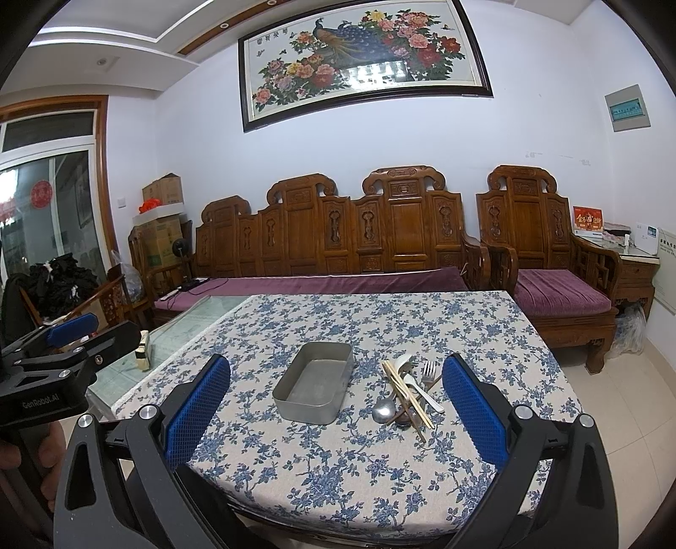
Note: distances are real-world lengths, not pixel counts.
The spot at pixel (x=169, y=104) and the spot at pixel (x=453, y=432) are 3.20 m apart.
The spot at pixel (x=224, y=321) and the spot at pixel (x=391, y=123) are 1.49 m apart.
The spot at pixel (x=132, y=362) and the spot at pixel (x=359, y=66) are 2.05 m apart.
The scene depth at the spot at pixel (x=359, y=66) is 1.31 m.
How much farther the spot at pixel (x=538, y=189) is than the spot at pixel (x=224, y=321) from the camera: 0.27 m.
